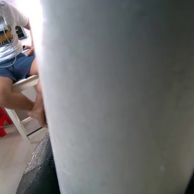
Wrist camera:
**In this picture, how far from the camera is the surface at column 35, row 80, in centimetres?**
That's 110.5 cm.

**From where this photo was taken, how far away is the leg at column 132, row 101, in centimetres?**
Around 4.8 cm.

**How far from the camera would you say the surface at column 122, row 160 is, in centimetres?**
Its depth is about 5.6 cm.

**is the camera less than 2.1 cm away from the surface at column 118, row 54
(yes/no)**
no

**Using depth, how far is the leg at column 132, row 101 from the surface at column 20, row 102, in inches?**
Somewhere around 44.0 in.

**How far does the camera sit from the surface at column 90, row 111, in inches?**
I'd say 2.0 in.

